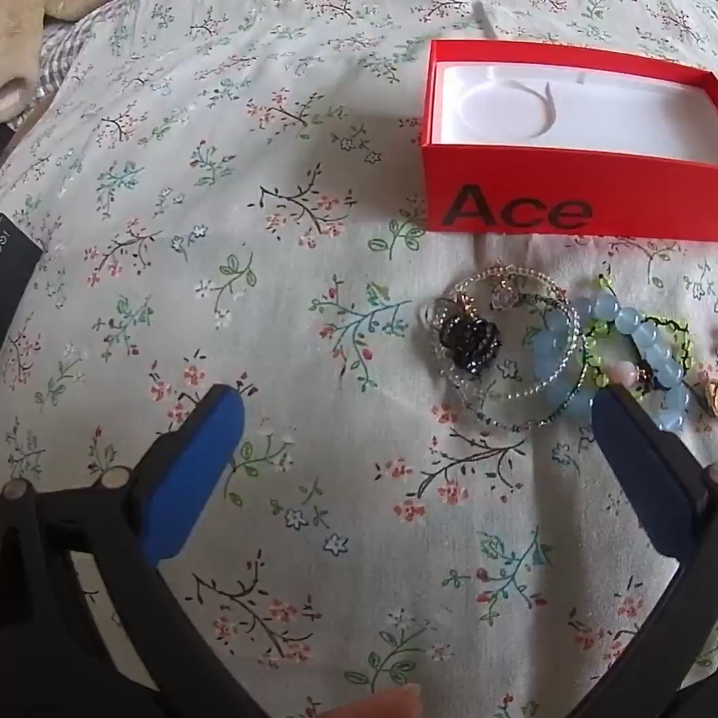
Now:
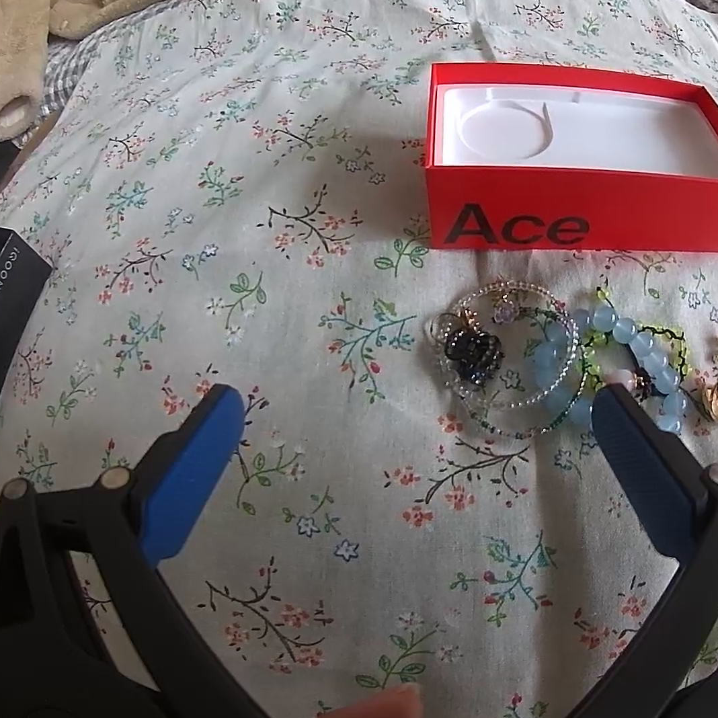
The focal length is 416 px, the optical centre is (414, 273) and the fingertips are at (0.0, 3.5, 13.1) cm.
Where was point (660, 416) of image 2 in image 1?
[662, 411]
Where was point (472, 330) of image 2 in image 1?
[468, 316]
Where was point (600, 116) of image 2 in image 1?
[605, 98]
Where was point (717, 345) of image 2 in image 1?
out of view
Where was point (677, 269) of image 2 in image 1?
[682, 258]
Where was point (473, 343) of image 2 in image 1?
[470, 330]
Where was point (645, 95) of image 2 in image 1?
[652, 79]
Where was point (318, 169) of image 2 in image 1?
[312, 148]
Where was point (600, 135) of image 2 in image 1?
[605, 117]
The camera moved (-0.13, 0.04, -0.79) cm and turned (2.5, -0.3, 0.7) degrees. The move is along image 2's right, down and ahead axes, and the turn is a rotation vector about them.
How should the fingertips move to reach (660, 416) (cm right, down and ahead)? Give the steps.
Match in image 1: (662, 411)
Lens distortion: too large to triangulate
Estimated depth: about 15.0 cm
Right of the camera: about 10.7 cm
Down from the camera: about 6.3 cm
From the fingertips = (right, down, depth) - fingertips = (10.7, 6.3, 15.0) - (0.0, 3.5, 13.1) = (10.7, 2.8, 1.9) cm
If I closed now, would that point be between the fingertips? no
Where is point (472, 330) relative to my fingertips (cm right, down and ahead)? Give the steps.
Match in image 1: (468, 316)
Lens distortion: small
With the camera's turn undone = (468, 316) rotated by (-2.5, 0.3, -0.7) degrees = (471, 334)
Disparity in y = 334 - 330 = 4 px, too small to triangulate
Estimated depth: about 18.2 cm
Right of the camera = (x - centre x) * depth / focal length = (472 - 414) * 18.2 / 416 = 2.5 cm
Down from the camera = (y - centre y) * depth / focal length = (330 - 273) * 18.2 / 416 = 2.5 cm
From the fingertips = (right, down, depth) - fingertips = (2.5, 2.5, 18.2) - (0.0, 3.5, 13.1) = (2.5, -1.0, 5.1) cm
If I closed now, would that point be between the fingertips? no
